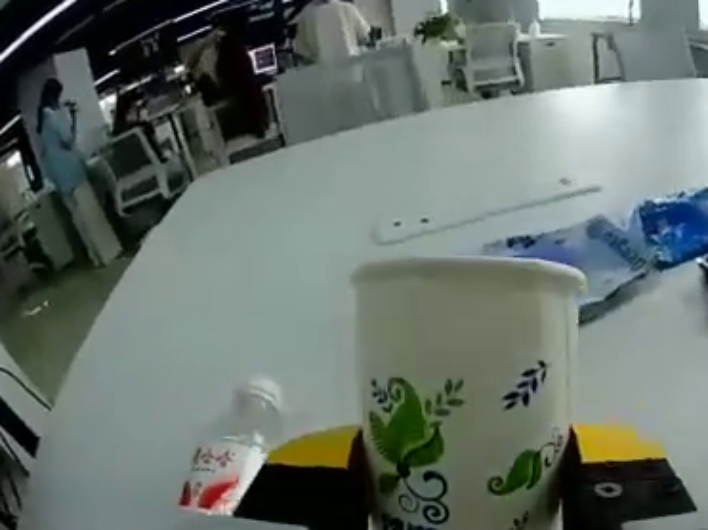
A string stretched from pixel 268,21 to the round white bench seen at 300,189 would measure 304.8 centimetres.
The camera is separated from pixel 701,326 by 22.5 centimetres.
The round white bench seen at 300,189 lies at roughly 70.6 centimetres from the camera.
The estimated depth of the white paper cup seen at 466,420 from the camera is 7.5 centimetres.
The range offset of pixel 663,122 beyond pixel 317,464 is 50.2 centimetres.
